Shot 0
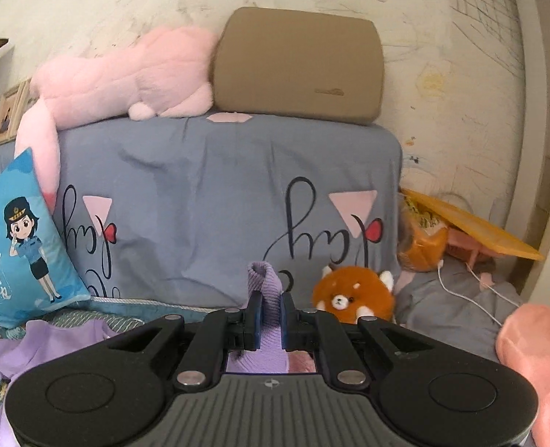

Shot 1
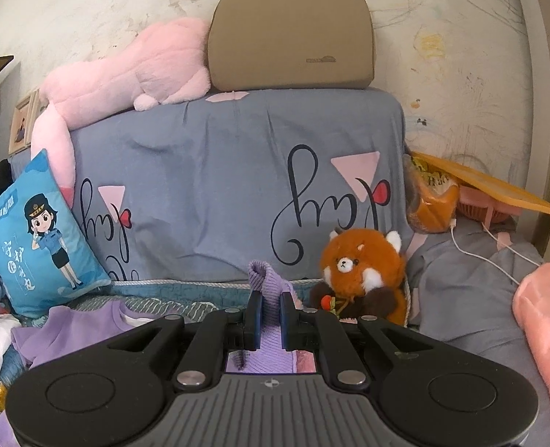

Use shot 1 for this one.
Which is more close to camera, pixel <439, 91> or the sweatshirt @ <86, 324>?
The sweatshirt @ <86, 324>, I think.
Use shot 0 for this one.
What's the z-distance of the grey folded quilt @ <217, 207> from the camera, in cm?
I'd estimate 54.7 centimeters.
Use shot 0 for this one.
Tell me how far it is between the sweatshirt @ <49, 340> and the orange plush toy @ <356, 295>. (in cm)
~64.5 centimeters
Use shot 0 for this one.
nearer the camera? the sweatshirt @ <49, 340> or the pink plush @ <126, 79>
It's the sweatshirt.
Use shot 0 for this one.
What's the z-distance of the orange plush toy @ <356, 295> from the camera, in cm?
About 42.6 centimeters from the camera.
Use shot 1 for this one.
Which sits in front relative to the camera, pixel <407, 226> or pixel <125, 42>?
The closer one is pixel <407, 226>.
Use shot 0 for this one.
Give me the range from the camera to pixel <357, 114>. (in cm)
Depth: 51.9 centimeters.
